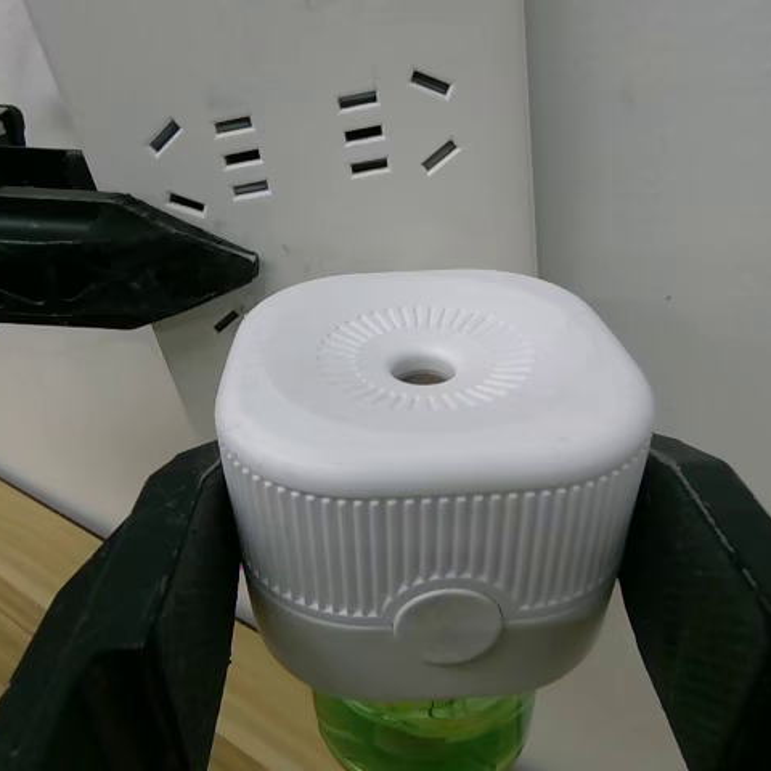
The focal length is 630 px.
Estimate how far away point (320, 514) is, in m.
0.070
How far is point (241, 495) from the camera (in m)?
0.077
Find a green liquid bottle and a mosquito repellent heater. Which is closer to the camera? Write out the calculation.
Green liquid bottle: pixel (424, 731), depth ≈ 9.4 cm
Mosquito repellent heater: pixel (432, 466), depth ≈ 6.8 cm
Compare the depths: 6.8 < 9.4
Closer: mosquito repellent heater
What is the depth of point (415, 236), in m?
0.137
